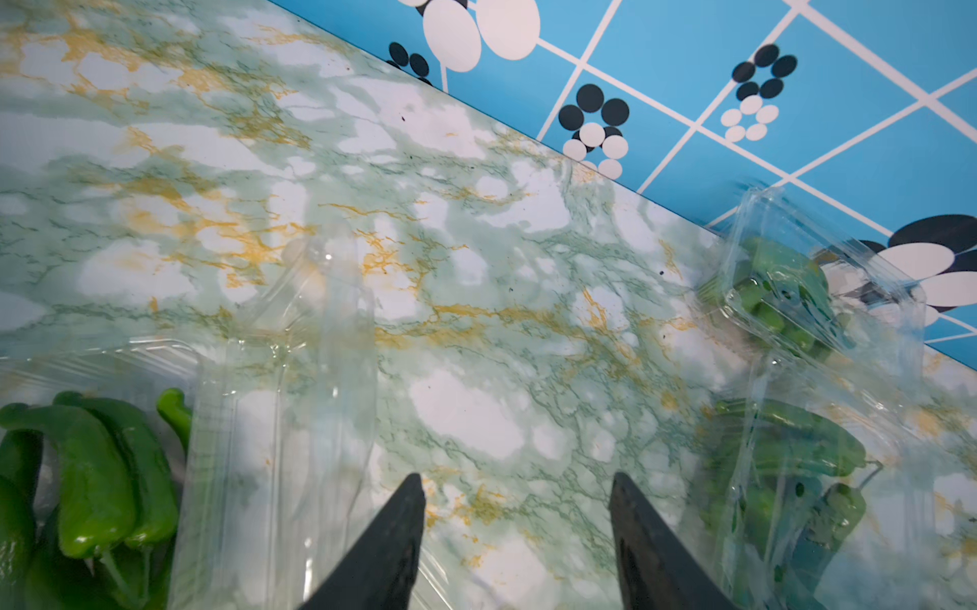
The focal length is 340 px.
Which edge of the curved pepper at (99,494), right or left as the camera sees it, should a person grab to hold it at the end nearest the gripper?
right
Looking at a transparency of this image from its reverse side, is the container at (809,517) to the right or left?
left
